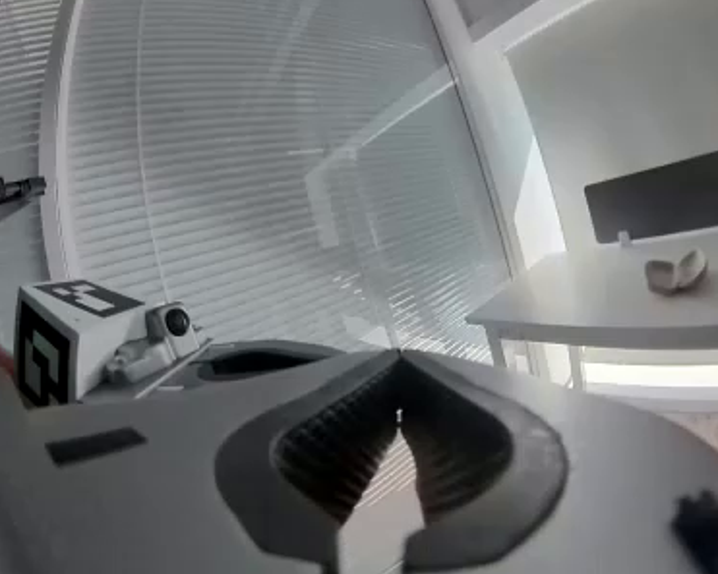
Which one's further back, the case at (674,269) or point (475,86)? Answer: point (475,86)
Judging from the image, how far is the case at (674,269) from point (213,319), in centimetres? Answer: 107.3 centimetres
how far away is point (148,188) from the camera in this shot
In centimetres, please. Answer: 53.3 centimetres
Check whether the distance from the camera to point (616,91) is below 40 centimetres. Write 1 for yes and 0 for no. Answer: 0
